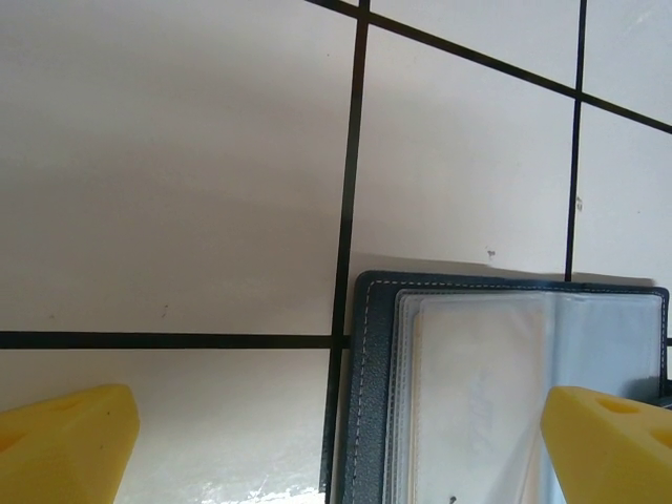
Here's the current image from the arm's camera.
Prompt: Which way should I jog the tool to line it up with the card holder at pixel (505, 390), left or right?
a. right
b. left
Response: a.

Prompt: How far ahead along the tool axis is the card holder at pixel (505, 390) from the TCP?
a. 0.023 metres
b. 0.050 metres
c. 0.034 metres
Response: c.

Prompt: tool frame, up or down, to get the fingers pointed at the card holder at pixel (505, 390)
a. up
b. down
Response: b.

